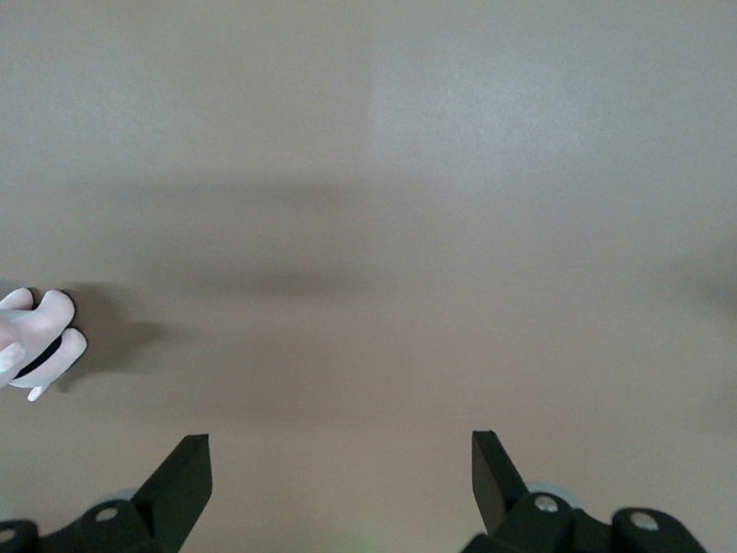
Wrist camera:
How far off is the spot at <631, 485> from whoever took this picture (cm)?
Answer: I'd estimate 59.0 cm.
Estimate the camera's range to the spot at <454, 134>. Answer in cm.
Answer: Maybe 48.1 cm.
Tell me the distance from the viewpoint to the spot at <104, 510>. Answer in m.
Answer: Its depth is about 0.103 m.
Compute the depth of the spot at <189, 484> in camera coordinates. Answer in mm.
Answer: Approximately 131 mm.
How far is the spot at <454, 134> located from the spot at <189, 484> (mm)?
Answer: The distance is about 436 mm.
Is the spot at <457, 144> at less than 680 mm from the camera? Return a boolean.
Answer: true
